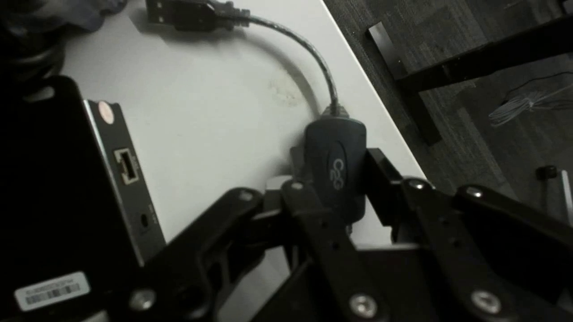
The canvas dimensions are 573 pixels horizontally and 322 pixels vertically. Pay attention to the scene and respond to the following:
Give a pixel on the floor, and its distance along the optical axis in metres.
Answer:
(479, 152), 1.248 metres

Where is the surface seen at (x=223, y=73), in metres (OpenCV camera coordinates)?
(-0.033, -0.047, 0.172)

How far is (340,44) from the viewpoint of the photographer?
172 mm

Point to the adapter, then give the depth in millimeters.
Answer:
(335,134), 147 millimeters

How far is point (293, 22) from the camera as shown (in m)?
0.172

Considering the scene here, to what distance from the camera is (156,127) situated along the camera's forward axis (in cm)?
17.3

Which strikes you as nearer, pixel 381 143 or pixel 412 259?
pixel 412 259

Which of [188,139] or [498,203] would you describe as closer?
[498,203]

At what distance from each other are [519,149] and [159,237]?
1.451m

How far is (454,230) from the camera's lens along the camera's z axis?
0.298 ft

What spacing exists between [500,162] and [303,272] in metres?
1.425

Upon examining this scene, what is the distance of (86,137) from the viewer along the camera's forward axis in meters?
0.137

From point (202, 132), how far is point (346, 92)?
79 millimetres

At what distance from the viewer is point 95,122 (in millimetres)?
140

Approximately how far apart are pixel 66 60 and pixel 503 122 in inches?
56.30

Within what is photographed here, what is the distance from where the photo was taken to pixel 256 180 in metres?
0.173

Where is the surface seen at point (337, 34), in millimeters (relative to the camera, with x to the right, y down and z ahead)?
(26, -67, 172)

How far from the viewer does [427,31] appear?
1.198 metres
